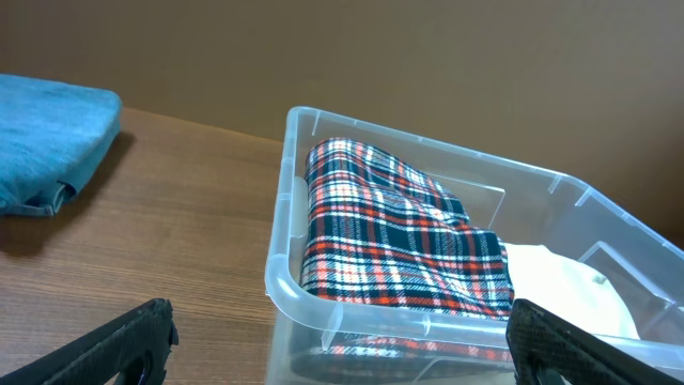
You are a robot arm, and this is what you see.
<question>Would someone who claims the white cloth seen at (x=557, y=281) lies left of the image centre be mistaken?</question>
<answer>Yes</answer>
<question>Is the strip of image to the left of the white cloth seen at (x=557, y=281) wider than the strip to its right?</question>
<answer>Yes</answer>
